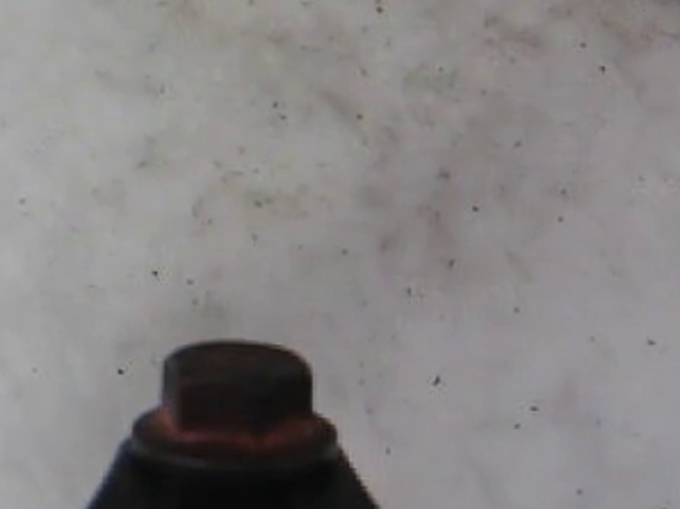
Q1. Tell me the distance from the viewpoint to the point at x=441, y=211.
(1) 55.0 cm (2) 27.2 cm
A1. 2

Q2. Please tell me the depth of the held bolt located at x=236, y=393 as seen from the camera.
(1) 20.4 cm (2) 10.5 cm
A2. 2

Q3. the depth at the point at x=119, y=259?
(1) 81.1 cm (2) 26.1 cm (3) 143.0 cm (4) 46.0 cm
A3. 2

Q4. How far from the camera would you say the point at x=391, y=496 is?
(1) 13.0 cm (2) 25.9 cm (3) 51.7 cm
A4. 2

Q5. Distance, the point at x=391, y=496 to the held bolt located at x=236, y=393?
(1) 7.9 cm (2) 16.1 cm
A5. 2

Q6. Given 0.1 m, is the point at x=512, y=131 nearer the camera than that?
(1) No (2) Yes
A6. 1

